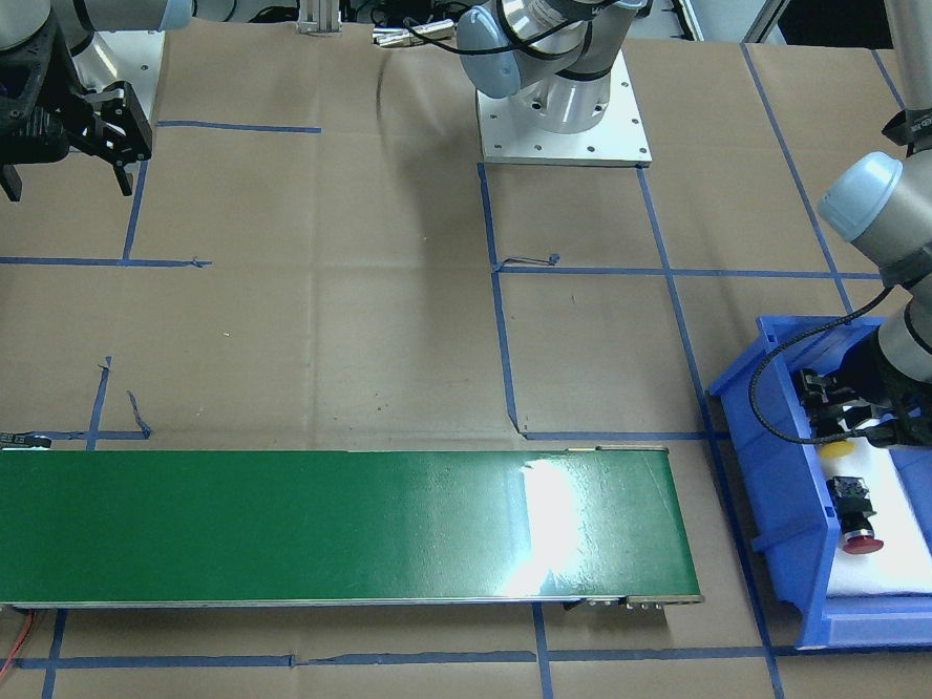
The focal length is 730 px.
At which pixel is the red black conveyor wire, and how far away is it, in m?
(29, 616), 0.733 m
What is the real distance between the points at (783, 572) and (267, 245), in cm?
71.9
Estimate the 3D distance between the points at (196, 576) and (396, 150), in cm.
66.3
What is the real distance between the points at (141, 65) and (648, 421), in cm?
89.8
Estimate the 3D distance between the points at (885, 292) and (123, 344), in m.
0.812
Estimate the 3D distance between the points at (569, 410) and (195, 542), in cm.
46.1
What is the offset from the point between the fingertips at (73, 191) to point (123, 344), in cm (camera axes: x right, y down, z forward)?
-5.3, 13.7, 28.2
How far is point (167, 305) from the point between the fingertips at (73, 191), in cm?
32.3
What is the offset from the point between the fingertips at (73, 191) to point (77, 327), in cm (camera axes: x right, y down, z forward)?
-11.2, 11.7, 28.6
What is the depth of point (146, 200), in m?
1.019
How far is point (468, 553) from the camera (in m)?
0.728
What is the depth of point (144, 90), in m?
1.097
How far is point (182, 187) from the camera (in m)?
1.032
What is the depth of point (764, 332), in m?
0.797
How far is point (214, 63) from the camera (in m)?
1.158
